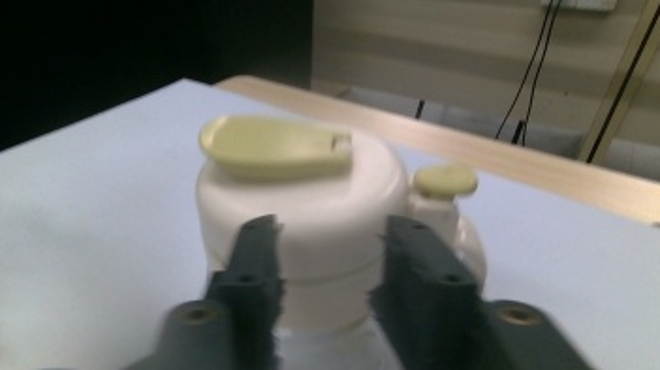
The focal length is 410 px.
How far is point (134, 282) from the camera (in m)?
0.266
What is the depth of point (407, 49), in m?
1.480
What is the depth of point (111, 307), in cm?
25.0
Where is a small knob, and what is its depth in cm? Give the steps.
Position in the image: (444, 183)
Edges: (412, 182), (476, 182)
Size in the image = 476 - 412 = 64 px
Physical size ≈ 2.1 cm
Distance from the camera = focal length × physical size / size in the image = 410 × 2.1 / 64 = 13.5 cm
